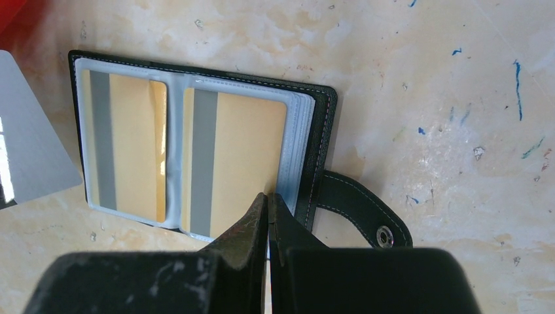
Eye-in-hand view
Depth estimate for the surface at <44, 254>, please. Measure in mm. ~240 mm
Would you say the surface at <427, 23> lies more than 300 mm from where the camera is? no
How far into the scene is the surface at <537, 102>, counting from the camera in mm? ~115 mm
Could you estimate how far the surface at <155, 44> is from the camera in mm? ~157 mm
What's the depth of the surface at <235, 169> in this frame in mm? ~151 mm
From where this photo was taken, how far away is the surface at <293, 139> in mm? ~139 mm
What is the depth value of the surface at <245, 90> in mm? ~138 mm
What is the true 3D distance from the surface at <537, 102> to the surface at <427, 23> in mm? ~55 mm
